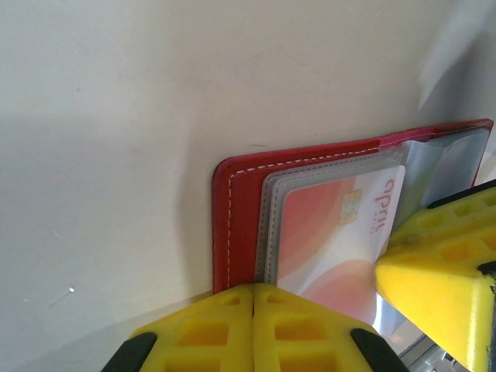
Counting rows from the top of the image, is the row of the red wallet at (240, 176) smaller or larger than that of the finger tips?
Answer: Smaller.
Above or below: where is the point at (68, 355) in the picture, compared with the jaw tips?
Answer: Below.
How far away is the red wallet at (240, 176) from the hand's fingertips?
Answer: 4.2 cm.
